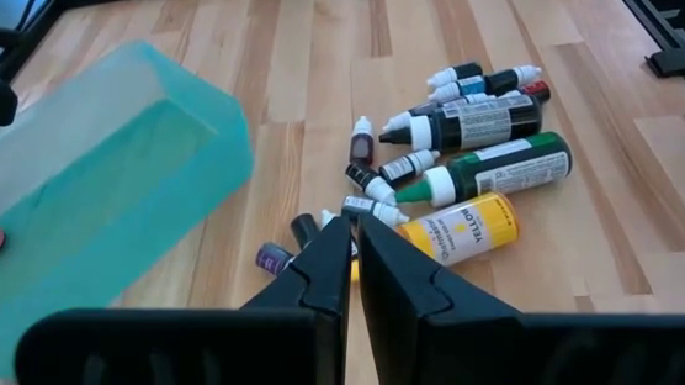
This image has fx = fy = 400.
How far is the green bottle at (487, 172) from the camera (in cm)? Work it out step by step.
Physical size ≈ 12.0 cm
Endpoints: (395, 198), (569, 151)
Size in pixels = √((569 - 395)² + (198 - 151)²) = 180 px
Depth = focal length × physical size / size in pixels = 400 × 12.0 / 180 = 26.7 cm
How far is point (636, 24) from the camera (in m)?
0.373
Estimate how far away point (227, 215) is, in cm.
32.5
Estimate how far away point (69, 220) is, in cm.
35.2
